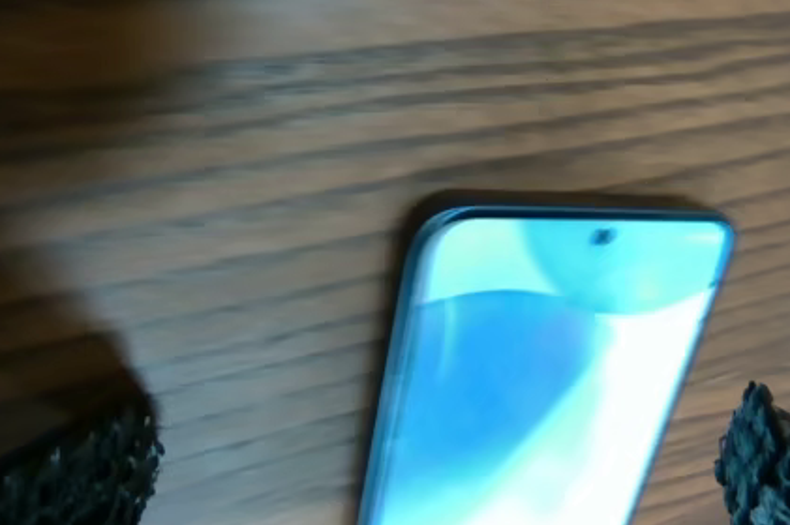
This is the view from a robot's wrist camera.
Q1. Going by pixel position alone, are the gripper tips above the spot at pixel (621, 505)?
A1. Yes

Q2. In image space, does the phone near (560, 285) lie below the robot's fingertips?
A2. No

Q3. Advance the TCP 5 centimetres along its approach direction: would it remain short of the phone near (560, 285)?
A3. No

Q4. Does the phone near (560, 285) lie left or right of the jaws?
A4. Right

